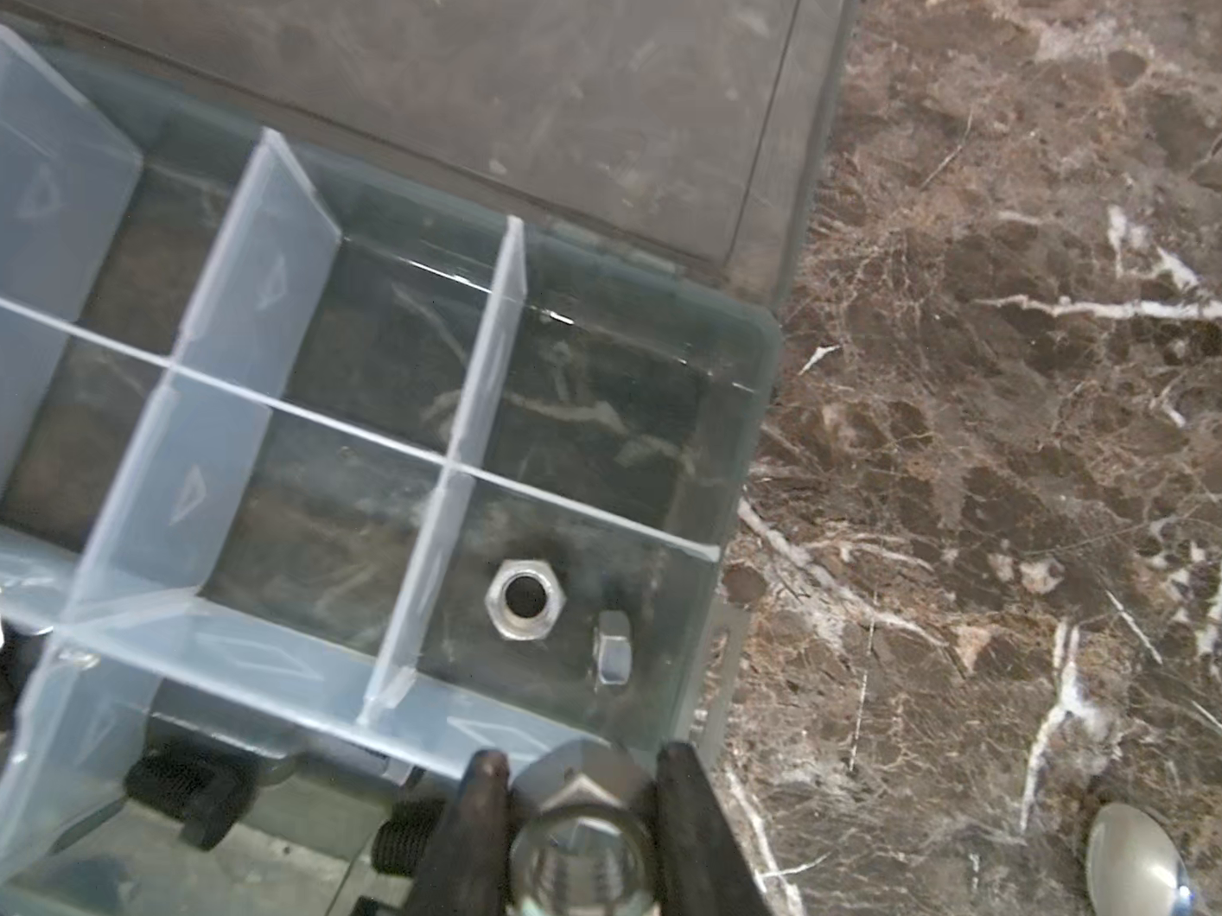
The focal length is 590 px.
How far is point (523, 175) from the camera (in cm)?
21.7
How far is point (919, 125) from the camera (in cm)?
23.1
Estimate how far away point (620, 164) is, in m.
0.22
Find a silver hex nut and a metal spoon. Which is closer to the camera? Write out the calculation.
Silver hex nut: pixel (582, 820), depth ≈ 8.6 cm
Metal spoon: pixel (1136, 877), depth ≈ 19.0 cm
Compare the depths: 8.6 < 19.0
Closer to the camera: silver hex nut
